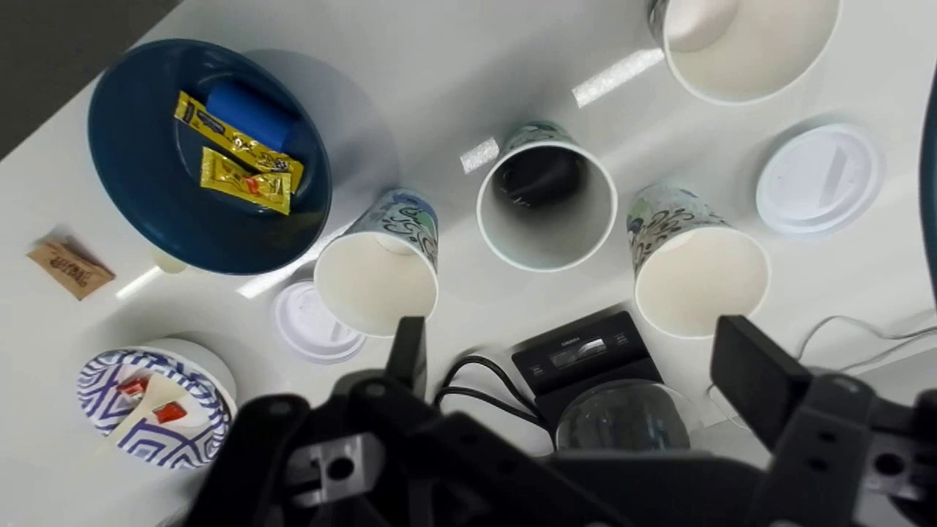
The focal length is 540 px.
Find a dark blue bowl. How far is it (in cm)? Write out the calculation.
Position in the image: (229, 236)
Endpoints: (137, 230), (282, 85)
Size in pixels = √((282 − 137)² + (230 − 85)²) = 205 px
Physical size ≈ 15.8 cm
Distance from the camera = focal length × physical size / size in pixels = 540 × 15.8 / 205 = 41.6 cm
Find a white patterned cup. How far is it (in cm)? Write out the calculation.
Position in the image: (375, 266)
Endpoints: (336, 318), (437, 227)
Size in pixels = √((437 − 336)² + (318 − 227)²) = 136 px
Physical size ≈ 10.3 cm
Distance from the camera = focal length × physical size / size in pixels = 540 × 10.3 / 136 = 40.9 cm
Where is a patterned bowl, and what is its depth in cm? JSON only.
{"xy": [180, 443], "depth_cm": 53.7}
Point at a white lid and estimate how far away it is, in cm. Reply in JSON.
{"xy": [824, 170], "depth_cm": 42.3}
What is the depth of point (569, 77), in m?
0.402
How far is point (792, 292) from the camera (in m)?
0.481
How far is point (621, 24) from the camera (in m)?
0.381
